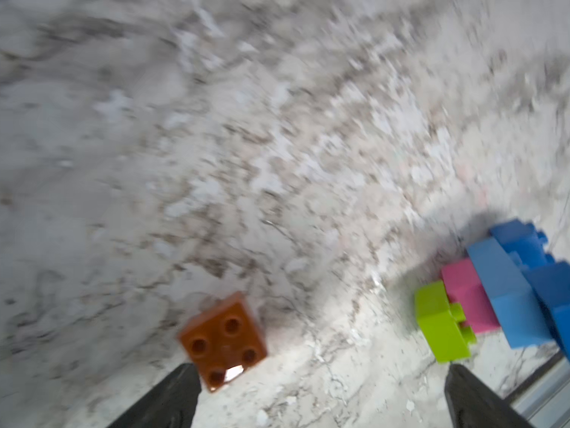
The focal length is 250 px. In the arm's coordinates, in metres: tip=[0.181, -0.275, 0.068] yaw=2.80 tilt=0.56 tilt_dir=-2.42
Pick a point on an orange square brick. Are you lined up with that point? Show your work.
Orange square brick: at (222, 340)
Going straight down, the gripper lands at: (289, 324)
Error right in the image ≈ -0.036 m
Error up in the image ≈ 0.002 m
Image right, in the arm's axes = (cos(yaw), sin(yaw)) = (cos(2.80), sin(2.80)) = (-0.942, 0.335)
Image up, in the arm's axes = (-sin(yaw), cos(yaw)) = (-0.335, -0.942)
Move = error right × image right + error up × image up = -0.036 × (-0.942, 0.335) + 0.002 × (-0.335, -0.942) = (0.033, -0.014) m
Target = tip + move = (0.181, -0.275) + (0.033, -0.014) = (0.214, -0.289) m
Length of the move = √(0.033² + (-0.014)²) = 0.036 m
Lined up (within 0.02 m)? 0.036 ≥ 0.02, so no
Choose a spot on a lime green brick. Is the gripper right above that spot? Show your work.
Lime green brick: at (441, 316)
Going straight down, the gripper lands at: (289, 324)
Error right in the image ≈ 0.080 m
Error up in the image ≈ 0.006 m
Image right, in the arm's axes = (cos(yaw), sin(yaw)) = (cos(2.80), sin(2.80)) = (-0.942, 0.335)
Image up, in the arm's axes = (-sin(yaw), cos(yaw)) = (-0.335, -0.942)
Move = error right × image right + error up × image up = 0.080 × (-0.942, 0.335) + 0.006 × (-0.335, -0.942) = (-0.077, 0.021) m
Target = tip + move = (0.181, -0.275) + (-0.077, 0.021) = (0.104, -0.254) m
Length of the move = √((-0.077)² + 0.021²) = 0.080 m
Lined up (within 0.02 m)? 0.080 ≥ 0.02, so no
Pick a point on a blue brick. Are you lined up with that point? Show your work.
Blue brick: at (509, 291)
Going straight down, the gripper lands at: (289, 324)
Error right in the image ≈ 0.100 m
Error up in the image ≈ 0.022 m
Image right, in the arm's axes = (cos(yaw), sin(yaw)) = (cos(2.80), sin(2.80)) = (-0.942, 0.335)
Image up, in the arm's axes = (-sin(yaw), cos(yaw)) = (-0.335, -0.942)
Move = error right × image right + error up × image up = 0.100 × (-0.942, 0.335) + 0.022 × (-0.335, -0.942) = (-0.102, 0.013) m
Target = tip + move = (0.181, -0.275) + (-0.102, 0.013) = (0.079, -0.262) m
Length of the move = √((-0.102)² + 0.013²) = 0.103 m
Lined up (within 0.02 m)? 0.103 ≥ 0.02, so no
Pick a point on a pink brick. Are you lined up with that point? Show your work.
Pink brick: at (463, 287)
Going straight down, the gripper lands at: (289, 324)
Error right in the image ≈ 0.097 m
Error up in the image ≈ 0.021 m
Image right, in the arm's axes = (cos(yaw), sin(yaw)) = (cos(2.80), sin(2.80)) = (-0.942, 0.335)
Image up, in the arm's axes = (-sin(yaw), cos(yaw)) = (-0.335, -0.942)
Move = error right × image right + error up × image up = 0.097 × (-0.942, 0.335) + 0.021 × (-0.335, -0.942) = (-0.098, 0.013) m
Target = tip + move = (0.181, -0.275) + (-0.098, 0.013) = (0.083, -0.262) m
Length of the move = √((-0.098)² + 0.013²) = 0.099 m
Lined up (within 0.02 m)? 0.099 ≥ 0.02, so no
